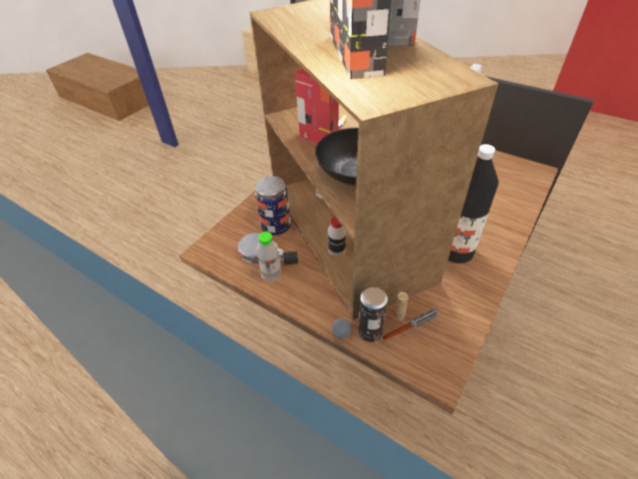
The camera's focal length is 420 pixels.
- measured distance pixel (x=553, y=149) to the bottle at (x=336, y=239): 77.8 centimetres
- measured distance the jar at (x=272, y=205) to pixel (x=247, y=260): 15.6 centimetres
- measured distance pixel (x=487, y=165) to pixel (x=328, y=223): 45.0 centimetres
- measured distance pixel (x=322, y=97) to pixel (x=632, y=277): 188.9 centimetres
